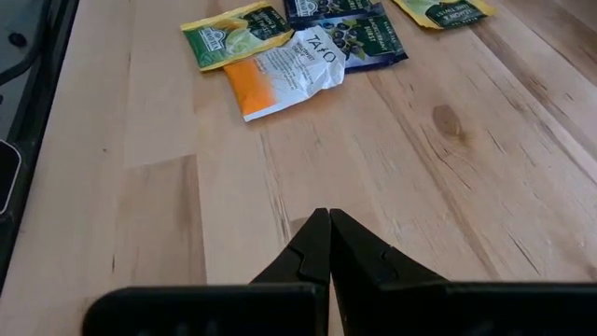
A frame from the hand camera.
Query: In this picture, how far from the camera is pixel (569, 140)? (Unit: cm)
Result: It's roughly 17.7 centimeters from the lens.
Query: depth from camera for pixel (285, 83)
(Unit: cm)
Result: The camera is 19.7 centimeters from pixel (285, 83).
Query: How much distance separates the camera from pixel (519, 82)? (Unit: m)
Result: 0.204 meters from the camera.
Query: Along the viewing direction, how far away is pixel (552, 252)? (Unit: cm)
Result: 14.2 centimeters or so.
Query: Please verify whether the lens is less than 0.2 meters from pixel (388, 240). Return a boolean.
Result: true
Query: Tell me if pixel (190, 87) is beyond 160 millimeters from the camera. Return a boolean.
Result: true
